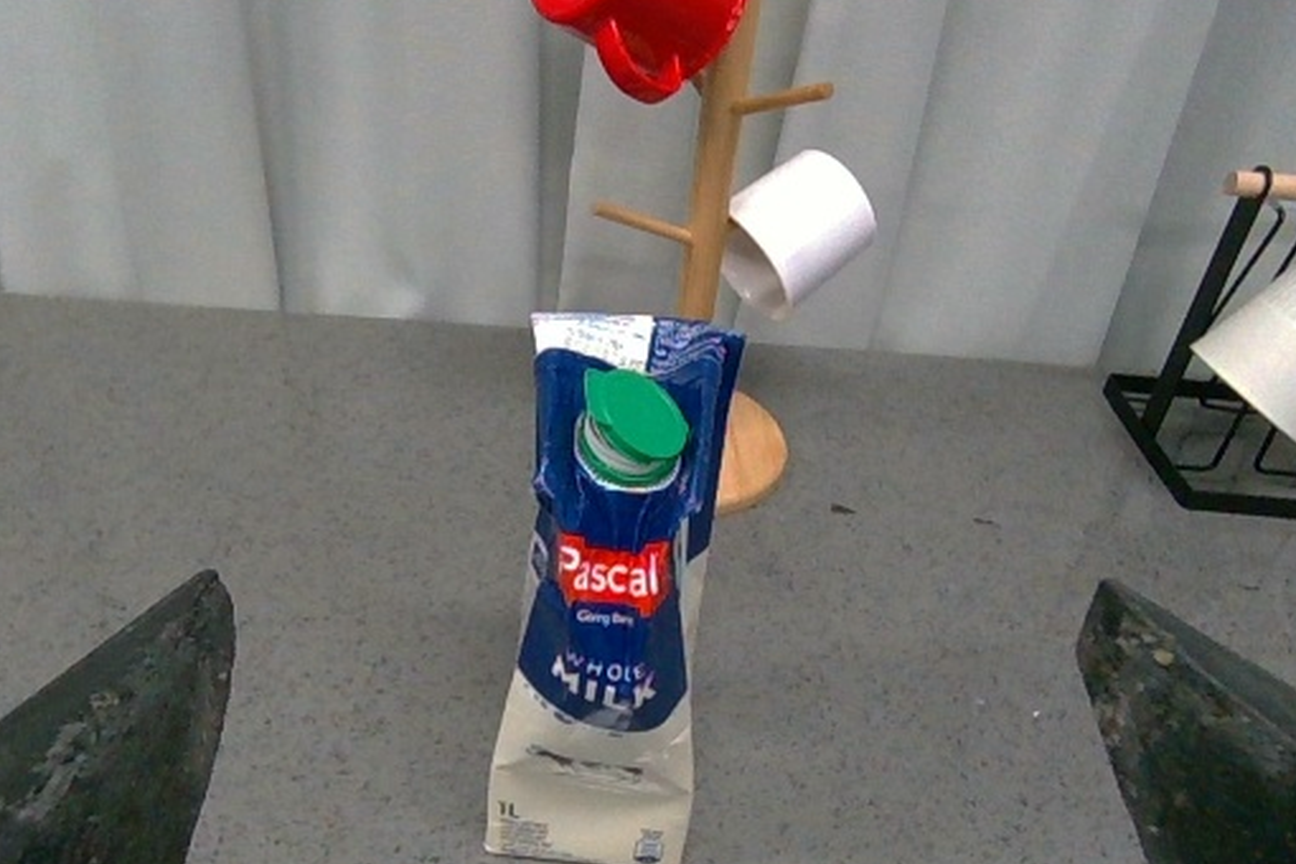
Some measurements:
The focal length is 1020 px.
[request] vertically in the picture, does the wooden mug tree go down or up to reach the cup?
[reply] Up
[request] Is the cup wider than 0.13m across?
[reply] Nope
